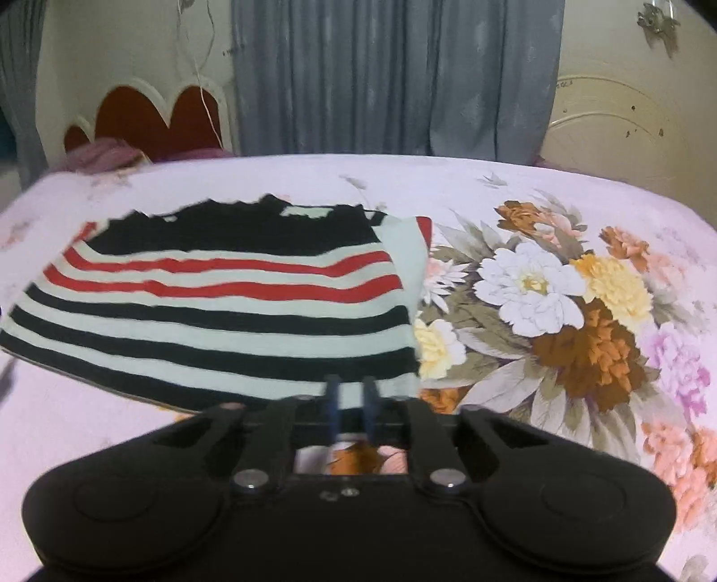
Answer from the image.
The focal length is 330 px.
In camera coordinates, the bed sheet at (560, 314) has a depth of 0.252m.
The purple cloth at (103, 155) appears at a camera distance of 1.109m.
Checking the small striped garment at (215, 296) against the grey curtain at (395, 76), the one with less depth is the small striped garment.
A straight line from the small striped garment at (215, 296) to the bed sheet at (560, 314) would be 0.301m long.
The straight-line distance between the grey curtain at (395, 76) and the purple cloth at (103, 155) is 1.394m.
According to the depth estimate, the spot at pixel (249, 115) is 1.361m from the camera.
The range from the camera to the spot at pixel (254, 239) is 0.339m.
